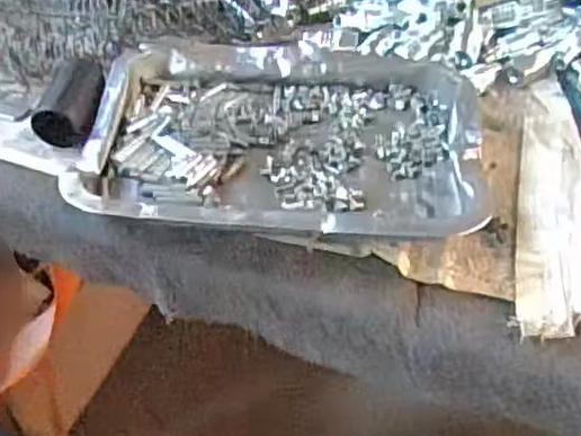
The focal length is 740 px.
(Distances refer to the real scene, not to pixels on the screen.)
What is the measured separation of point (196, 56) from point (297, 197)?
16.0 cm

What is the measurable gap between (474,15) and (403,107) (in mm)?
127

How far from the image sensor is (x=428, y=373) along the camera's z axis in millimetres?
410

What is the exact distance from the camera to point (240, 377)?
3.405 feet

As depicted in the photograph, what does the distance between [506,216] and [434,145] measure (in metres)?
0.068

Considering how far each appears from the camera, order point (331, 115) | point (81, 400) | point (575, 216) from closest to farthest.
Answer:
1. point (575, 216)
2. point (331, 115)
3. point (81, 400)

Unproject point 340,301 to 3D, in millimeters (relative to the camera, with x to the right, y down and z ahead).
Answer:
(29, 48, 423)

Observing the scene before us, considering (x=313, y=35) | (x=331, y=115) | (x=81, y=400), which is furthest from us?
(x=81, y=400)

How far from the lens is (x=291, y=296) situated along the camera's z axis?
0.426 meters

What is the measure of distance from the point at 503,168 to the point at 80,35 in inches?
13.08

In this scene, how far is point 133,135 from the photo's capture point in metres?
0.494

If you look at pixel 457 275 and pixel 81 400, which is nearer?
pixel 457 275

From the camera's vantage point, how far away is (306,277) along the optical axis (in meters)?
0.432

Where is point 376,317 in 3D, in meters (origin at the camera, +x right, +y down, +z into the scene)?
(0.048, 0.056, 0.416)

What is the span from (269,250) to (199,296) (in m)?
0.052

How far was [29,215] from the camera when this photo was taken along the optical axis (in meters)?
0.468

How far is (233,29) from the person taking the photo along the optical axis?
59.2 cm

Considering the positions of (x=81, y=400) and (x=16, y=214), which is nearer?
(x=16, y=214)

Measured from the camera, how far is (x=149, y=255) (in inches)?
17.63

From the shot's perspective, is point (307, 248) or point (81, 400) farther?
point (81, 400)

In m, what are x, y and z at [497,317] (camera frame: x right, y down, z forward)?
(0.114, 0.055, 0.410)

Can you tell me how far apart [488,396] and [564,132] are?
0.211 meters

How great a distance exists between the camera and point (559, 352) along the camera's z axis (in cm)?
40.0
